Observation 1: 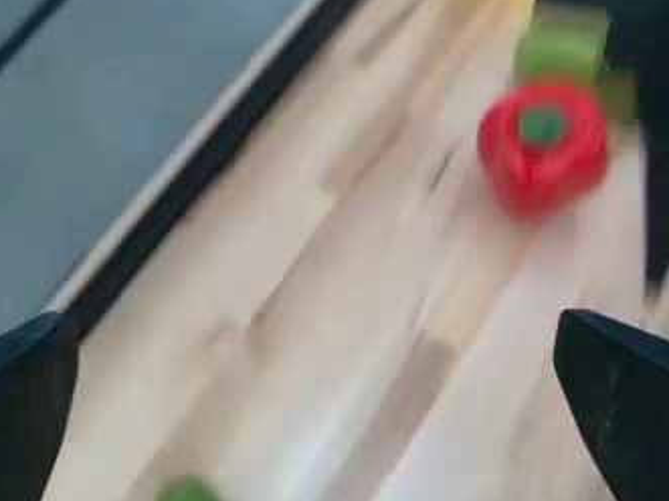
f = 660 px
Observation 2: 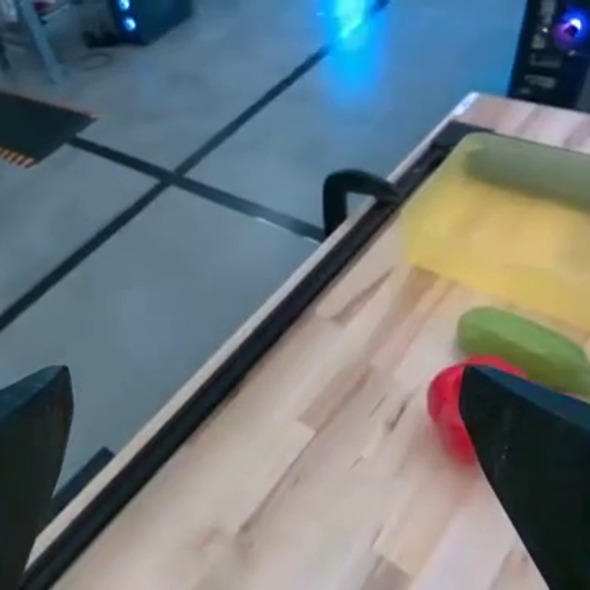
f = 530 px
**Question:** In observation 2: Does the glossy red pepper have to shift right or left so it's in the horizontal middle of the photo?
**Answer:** left

